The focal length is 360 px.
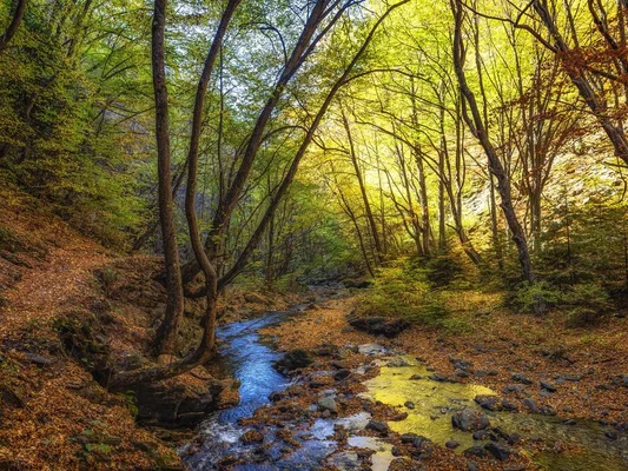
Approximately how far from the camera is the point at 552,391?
21.0 feet

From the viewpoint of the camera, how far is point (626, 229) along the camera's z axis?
9.03 metres

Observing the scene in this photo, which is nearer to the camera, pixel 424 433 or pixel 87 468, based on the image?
pixel 87 468

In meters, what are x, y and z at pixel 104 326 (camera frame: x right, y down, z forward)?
(-4.54, 1.98, 7.95)

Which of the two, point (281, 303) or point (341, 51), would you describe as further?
point (281, 303)

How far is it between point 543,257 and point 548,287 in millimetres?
1054

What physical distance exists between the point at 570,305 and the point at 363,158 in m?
15.1

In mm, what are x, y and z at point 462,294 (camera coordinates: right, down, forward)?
(6237, 2487, 14726)

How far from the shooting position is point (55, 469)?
336cm

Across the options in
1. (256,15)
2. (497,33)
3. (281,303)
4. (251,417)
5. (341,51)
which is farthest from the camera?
(281,303)

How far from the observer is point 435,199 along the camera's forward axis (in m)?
24.8

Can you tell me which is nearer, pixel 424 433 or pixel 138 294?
pixel 424 433

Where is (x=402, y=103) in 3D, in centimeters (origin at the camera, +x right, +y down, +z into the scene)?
(427, -638, 1701)

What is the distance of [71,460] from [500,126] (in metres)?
18.2

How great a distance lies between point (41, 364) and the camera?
500 centimetres

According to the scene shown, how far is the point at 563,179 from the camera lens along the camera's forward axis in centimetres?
1970

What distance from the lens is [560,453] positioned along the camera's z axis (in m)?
4.58

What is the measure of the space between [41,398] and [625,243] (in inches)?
496

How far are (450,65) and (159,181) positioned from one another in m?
13.2

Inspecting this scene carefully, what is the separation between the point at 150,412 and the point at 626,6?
35.5ft

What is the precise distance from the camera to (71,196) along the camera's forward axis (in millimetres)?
15229

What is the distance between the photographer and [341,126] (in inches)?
802

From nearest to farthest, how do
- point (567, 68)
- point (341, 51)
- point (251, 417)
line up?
1. point (567, 68)
2. point (251, 417)
3. point (341, 51)
